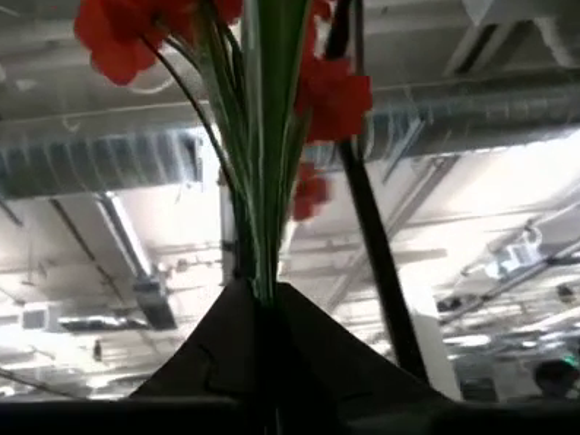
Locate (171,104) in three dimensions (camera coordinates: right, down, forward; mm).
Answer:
(-627, -597, 2442)

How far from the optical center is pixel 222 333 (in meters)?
0.077

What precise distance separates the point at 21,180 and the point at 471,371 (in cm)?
492.3

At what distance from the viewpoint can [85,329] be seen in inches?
187.79

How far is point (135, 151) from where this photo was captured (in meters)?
2.405

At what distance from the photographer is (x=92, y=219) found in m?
3.496

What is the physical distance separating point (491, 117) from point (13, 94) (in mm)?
2496

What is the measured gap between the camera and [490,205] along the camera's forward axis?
4.046 metres

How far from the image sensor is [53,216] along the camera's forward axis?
3.367 meters

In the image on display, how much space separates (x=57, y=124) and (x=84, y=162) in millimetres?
236

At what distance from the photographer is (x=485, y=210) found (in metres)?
4.116

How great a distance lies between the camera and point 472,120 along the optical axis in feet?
8.518

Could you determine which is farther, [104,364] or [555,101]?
[104,364]

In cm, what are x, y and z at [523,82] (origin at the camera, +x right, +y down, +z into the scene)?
(118.5, -69.4, 262.0)

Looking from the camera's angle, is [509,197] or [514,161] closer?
[514,161]

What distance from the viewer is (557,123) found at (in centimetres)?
268.5

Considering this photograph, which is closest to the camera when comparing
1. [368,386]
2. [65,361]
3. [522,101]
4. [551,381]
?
[368,386]

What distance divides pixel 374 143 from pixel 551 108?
0.919 meters

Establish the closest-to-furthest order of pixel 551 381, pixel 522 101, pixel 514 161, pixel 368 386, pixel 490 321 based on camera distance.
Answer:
pixel 368 386 → pixel 551 381 → pixel 522 101 → pixel 514 161 → pixel 490 321

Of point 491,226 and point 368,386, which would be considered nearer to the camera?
point 368,386

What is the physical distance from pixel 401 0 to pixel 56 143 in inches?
71.83

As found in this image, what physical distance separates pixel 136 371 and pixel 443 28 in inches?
178.03

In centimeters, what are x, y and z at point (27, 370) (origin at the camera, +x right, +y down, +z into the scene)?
(-292.5, 170.5, 487.4)
